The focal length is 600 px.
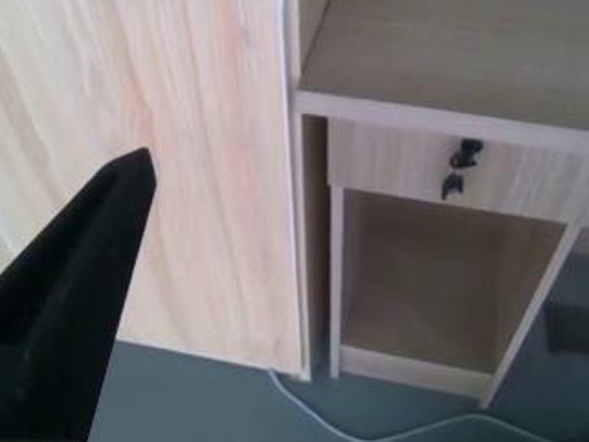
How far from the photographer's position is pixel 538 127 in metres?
0.519

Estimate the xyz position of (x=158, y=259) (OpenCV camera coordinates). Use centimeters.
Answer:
(-17.9, 5.1, 81.6)

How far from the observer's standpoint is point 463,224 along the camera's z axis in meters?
1.101

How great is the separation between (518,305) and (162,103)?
55.9 cm

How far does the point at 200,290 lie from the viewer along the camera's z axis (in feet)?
2.809

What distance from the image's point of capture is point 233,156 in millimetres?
634

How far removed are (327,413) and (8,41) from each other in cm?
74.5

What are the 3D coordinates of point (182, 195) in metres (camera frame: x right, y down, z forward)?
(-0.128, -0.029, 0.700)

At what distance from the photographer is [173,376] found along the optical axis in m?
1.078

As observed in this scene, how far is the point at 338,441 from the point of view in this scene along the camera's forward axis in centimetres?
100.3

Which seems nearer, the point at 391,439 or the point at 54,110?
the point at 54,110

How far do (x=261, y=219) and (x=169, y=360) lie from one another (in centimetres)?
49.9

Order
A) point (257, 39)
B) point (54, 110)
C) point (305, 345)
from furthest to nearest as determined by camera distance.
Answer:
point (305, 345) → point (54, 110) → point (257, 39)

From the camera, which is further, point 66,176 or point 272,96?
point 66,176

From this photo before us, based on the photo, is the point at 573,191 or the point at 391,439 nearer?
the point at 573,191

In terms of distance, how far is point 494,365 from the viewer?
93.8 cm

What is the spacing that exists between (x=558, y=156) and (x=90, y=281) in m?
0.536

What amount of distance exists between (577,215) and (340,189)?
9.79 inches

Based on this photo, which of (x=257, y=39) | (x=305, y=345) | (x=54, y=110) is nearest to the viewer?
(x=257, y=39)

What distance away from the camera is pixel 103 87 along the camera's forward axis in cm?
59.6

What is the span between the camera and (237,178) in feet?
2.158

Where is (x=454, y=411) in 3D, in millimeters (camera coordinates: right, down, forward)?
(269, 320, 1019)

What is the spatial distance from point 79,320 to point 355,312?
36.81 inches
